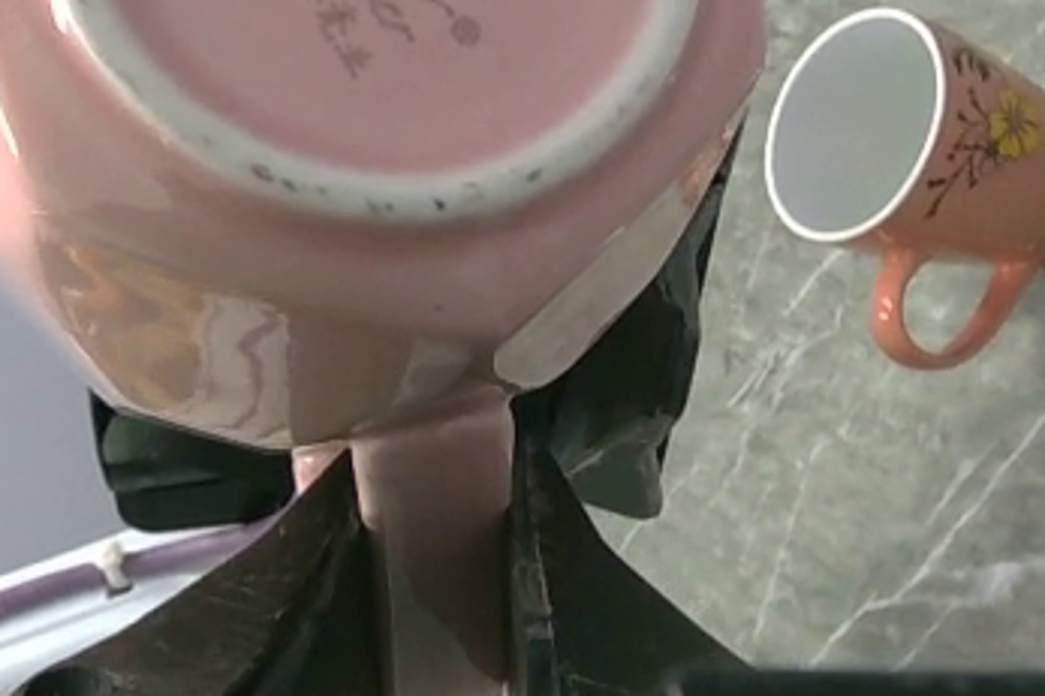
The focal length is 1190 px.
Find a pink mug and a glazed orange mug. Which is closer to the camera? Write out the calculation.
Pink mug: at (323, 7), depth ≈ 8.0 cm
Glazed orange mug: at (938, 185), depth ≈ 37.2 cm
Compare the depths: 8.0 < 37.2
Closer to the camera: pink mug
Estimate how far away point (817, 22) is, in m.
0.584
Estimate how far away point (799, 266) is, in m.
0.565
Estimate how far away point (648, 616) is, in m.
0.089
